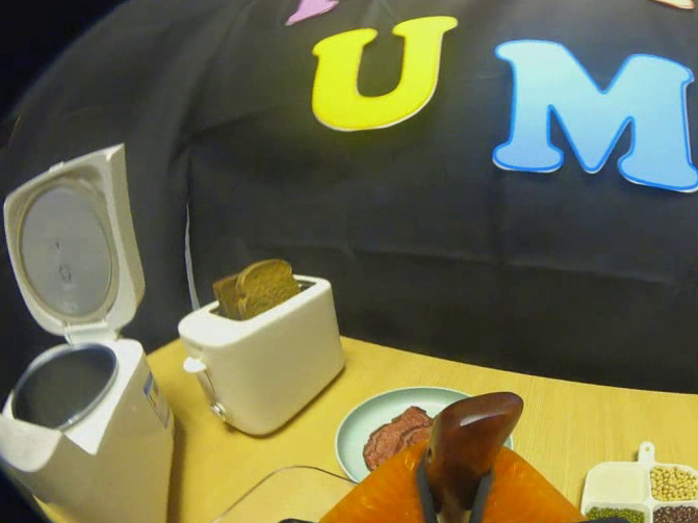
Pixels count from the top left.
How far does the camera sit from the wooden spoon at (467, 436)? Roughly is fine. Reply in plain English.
About 8cm.
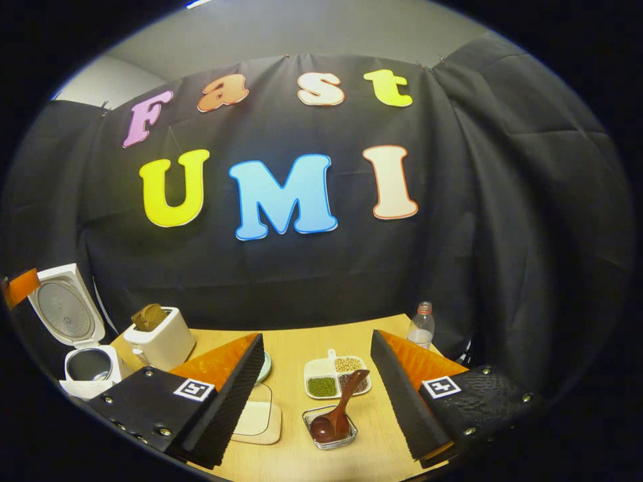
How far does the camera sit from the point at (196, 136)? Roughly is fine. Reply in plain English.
About 60cm.
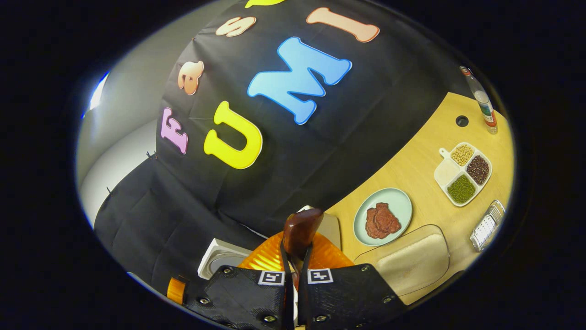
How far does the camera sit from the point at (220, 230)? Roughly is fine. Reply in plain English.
About 79cm.
